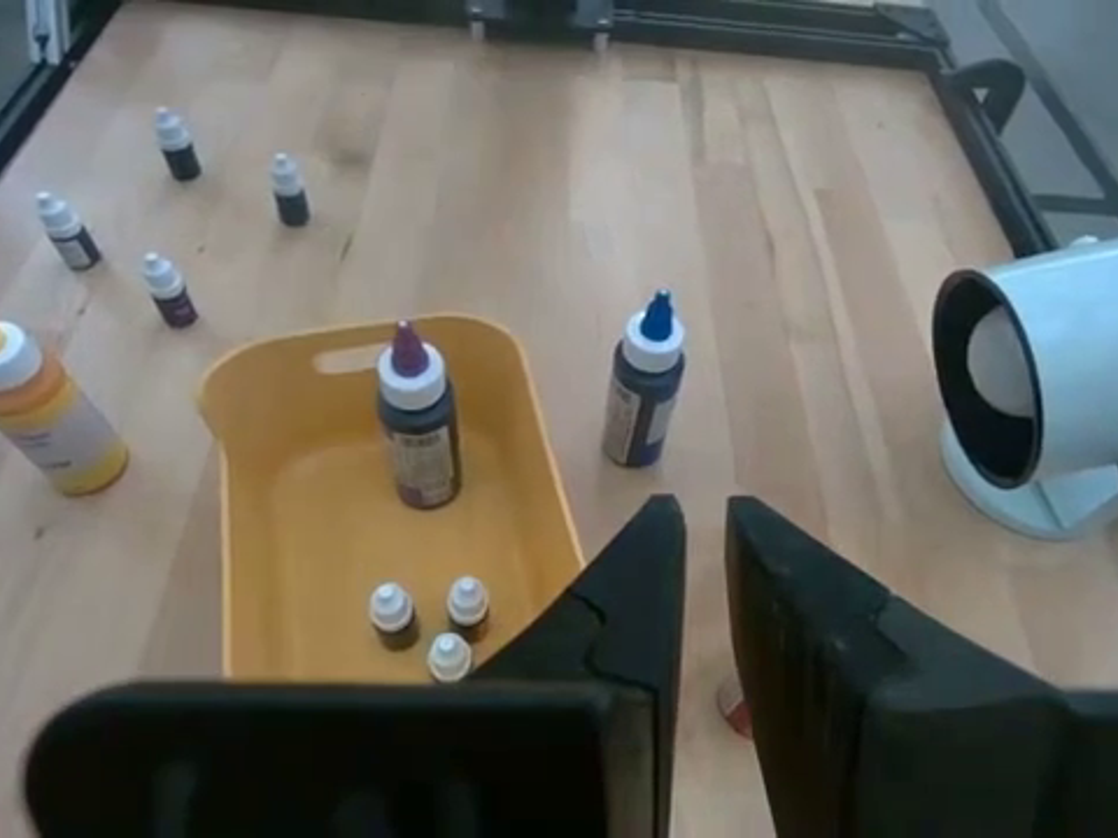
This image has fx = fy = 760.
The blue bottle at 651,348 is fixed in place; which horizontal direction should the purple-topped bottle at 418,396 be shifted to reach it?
right
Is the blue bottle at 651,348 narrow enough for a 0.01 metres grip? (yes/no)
No
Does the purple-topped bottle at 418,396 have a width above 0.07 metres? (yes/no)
No
